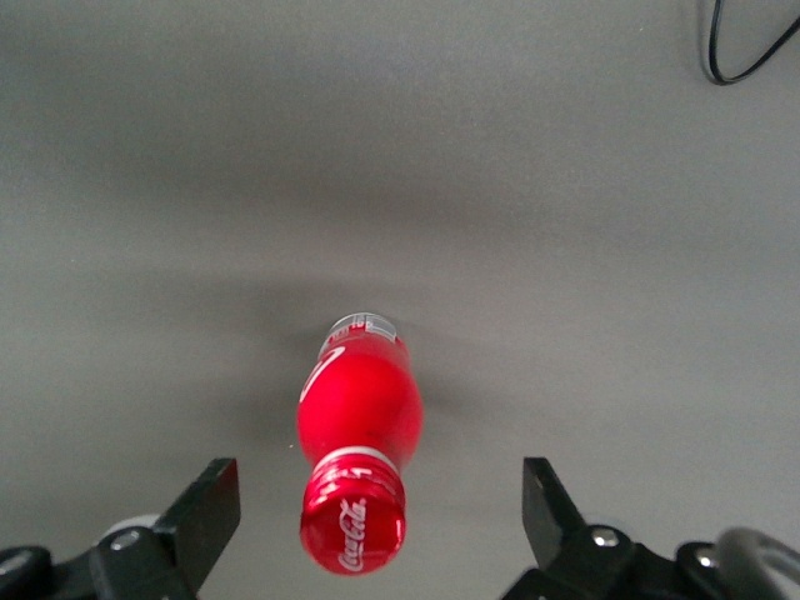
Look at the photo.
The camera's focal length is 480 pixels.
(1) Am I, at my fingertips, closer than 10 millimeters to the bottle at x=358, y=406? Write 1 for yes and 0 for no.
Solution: 0
